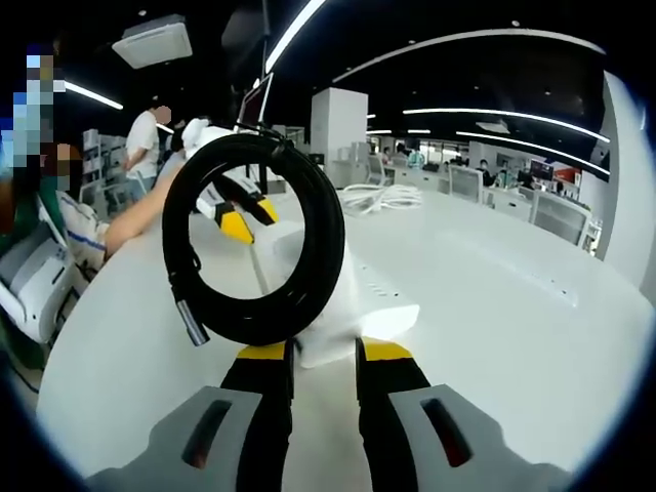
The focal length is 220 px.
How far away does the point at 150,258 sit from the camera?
0.229 meters

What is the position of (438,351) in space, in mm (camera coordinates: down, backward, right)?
(78, -134, 84)

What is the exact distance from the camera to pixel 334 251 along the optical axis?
9.5 centimetres

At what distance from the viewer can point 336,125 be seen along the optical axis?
4113mm

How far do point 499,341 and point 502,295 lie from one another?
8.3cm

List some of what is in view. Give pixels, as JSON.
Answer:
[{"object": "charger", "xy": [333, 297]}, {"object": "black cable coil", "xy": [256, 241]}]

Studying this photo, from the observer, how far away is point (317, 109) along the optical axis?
4.336 meters

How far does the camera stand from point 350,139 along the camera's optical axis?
427.9 centimetres

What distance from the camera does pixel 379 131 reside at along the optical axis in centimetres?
494.0

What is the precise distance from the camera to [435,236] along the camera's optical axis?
13.87 inches

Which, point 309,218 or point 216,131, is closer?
point 309,218

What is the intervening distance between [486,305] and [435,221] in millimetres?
295

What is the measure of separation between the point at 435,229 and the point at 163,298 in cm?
44.1

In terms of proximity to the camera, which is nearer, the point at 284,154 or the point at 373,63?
the point at 284,154

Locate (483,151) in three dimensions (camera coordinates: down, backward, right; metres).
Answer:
(-2.156, -3.631, 3.551)

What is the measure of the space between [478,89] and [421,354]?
462.9 centimetres

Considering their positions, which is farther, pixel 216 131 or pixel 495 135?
pixel 495 135

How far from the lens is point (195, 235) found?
1.045ft
